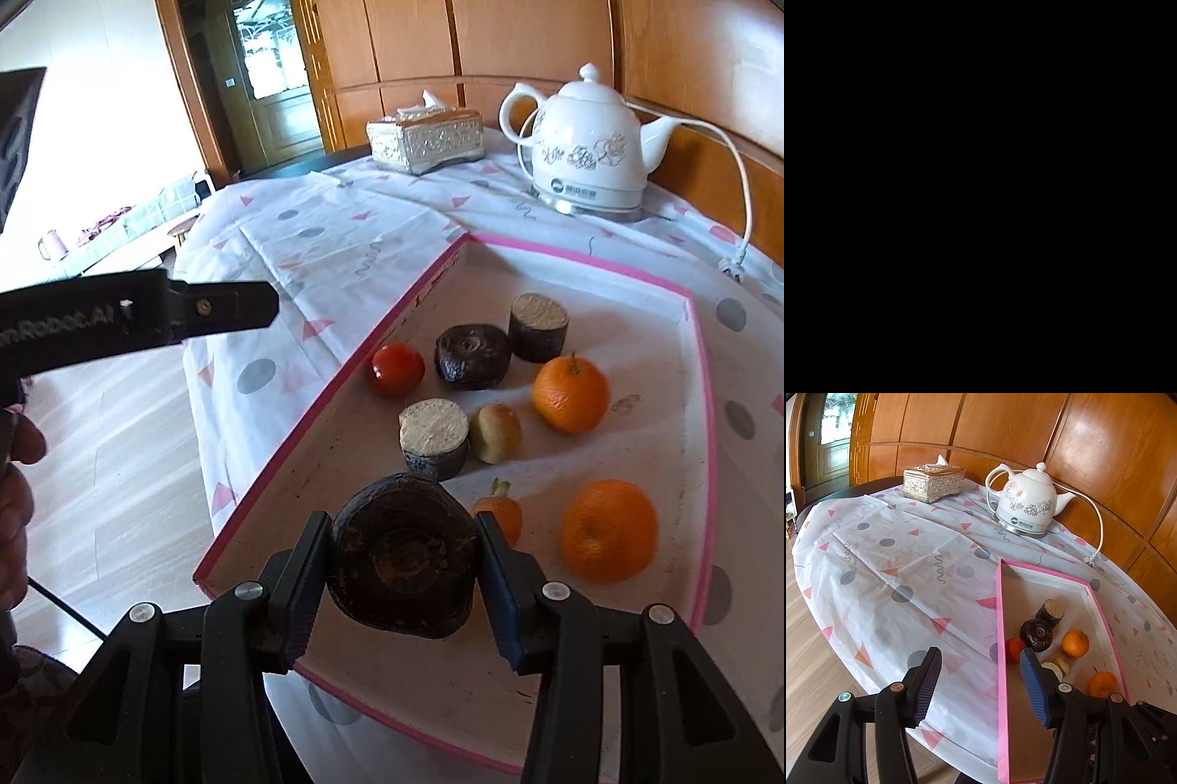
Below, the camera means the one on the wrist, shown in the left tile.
Query: Which is the far one, the pink-rimmed tray @ (704,422) or the dark brown round fruit @ (403,557)?
Result: The pink-rimmed tray.
Query: Which is nearest the camera out of the surface at (239,485) and the surface at (149,613)?
Result: The surface at (149,613).
Query: Which has the larger depth value, the small pale fruit @ (496,432) or the red tomato @ (398,369)?
Result: The red tomato.
Query: Taking depth into account, what's the distance between the pink-rimmed tray @ (704,422) and the dark brown round fruit @ (403,557), in cm?
Result: 16.3 cm.
